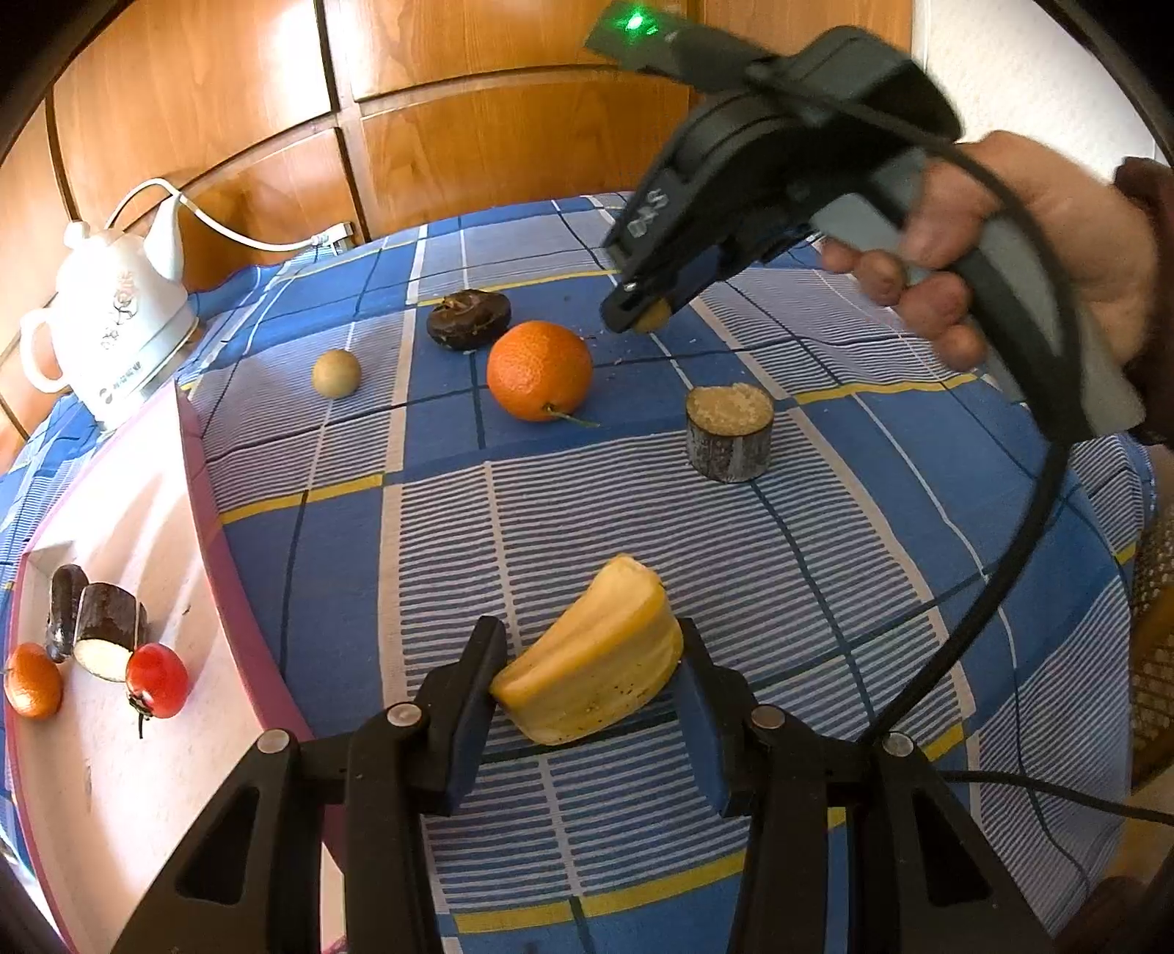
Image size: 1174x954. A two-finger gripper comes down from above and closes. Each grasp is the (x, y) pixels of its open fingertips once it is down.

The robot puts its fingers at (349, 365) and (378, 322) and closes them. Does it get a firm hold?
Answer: No

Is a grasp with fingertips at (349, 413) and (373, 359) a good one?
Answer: No

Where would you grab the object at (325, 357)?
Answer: [[299, 403], [380, 360]]

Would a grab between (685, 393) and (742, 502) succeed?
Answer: Yes

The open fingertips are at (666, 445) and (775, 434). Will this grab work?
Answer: Yes

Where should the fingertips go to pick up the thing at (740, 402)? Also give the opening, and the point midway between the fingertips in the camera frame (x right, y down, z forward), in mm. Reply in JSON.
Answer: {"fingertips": [[653, 420], [794, 461]], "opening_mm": 57, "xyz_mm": [53, -27, 164]}

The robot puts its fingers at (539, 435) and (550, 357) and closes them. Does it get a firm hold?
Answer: Yes

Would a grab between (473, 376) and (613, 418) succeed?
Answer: Yes

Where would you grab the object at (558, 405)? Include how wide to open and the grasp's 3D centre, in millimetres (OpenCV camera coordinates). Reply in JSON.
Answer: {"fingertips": [[464, 385], [624, 398]], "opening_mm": 69, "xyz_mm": [-18, -50, 180]}

